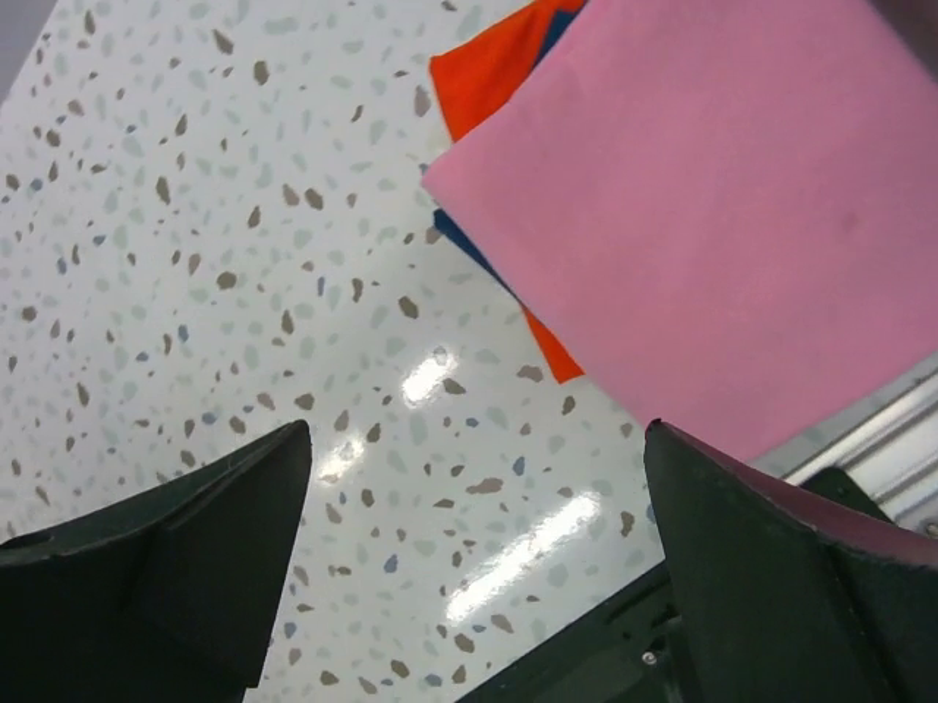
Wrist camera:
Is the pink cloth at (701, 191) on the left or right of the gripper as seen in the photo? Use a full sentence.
To bring the tool in line with the pink cloth, nudge it right.
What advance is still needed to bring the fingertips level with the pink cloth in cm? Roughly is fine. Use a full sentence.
The axial distance from the jaws to the pink cloth is 15 cm.
